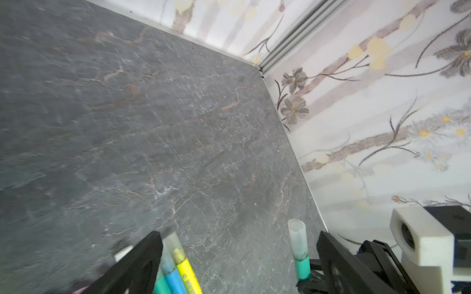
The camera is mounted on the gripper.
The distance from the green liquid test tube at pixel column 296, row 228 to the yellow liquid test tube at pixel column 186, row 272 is 16.0cm.
